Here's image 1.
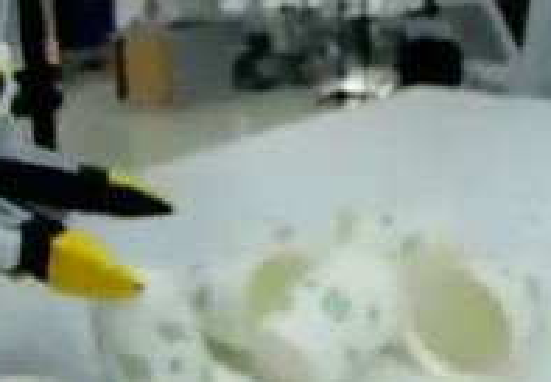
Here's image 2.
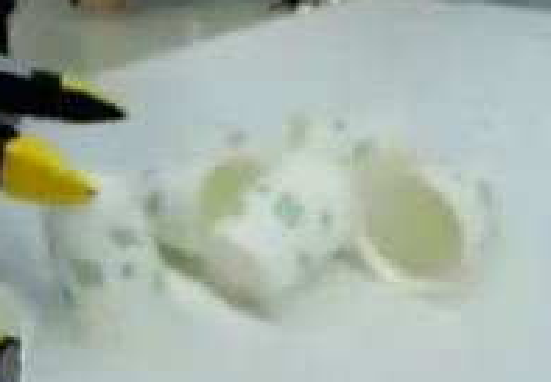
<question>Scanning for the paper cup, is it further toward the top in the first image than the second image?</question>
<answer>no</answer>
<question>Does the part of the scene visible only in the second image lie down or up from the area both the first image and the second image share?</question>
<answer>down</answer>
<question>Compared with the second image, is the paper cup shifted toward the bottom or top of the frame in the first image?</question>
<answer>bottom</answer>
